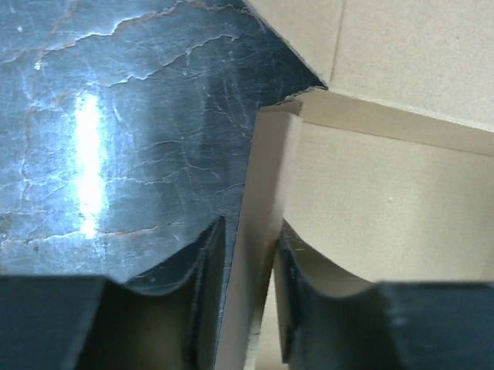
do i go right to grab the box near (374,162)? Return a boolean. True
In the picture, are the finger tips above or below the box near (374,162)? The finger tips appear below the box near (374,162) in the picture.
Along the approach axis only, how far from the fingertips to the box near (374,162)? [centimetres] I'd say 4.7 centimetres.
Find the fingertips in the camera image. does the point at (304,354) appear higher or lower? The point at (304,354) is lower in the camera image.
